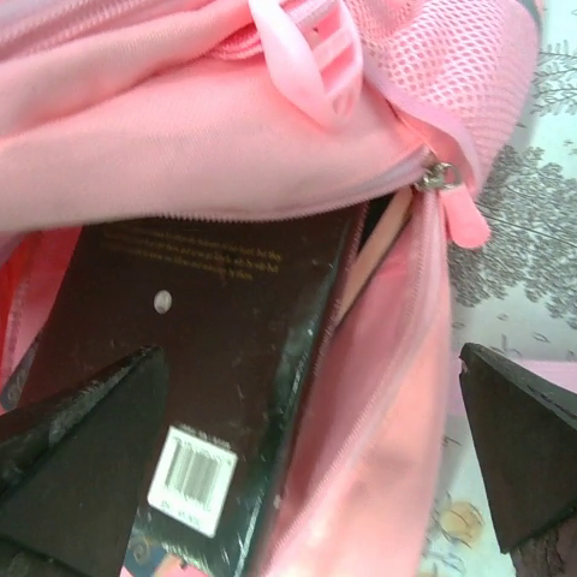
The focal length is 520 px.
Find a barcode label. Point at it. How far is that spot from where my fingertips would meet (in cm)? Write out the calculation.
Where the fingertips would meet: at (311, 358), depth ~ 14.9 cm
Barcode label: at (195, 477), depth ~ 20.5 cm
Forward = object depth - fingertip depth = 20.5 - 14.9 = 5.6 cm
Right of the fingertips ~ -4.6 cm
Down from the fingertips ~ 5.4 cm
Total distance = sqrt(forward**2 + right**2 + down**2) = sqrt(5.6**2 + (-4.6)**2 + 5.4**2) = 9.0 cm
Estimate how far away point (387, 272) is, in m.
0.214
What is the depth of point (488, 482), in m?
0.127
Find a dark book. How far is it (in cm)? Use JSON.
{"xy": [209, 302], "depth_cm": 22.4}
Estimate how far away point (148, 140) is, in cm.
10.5
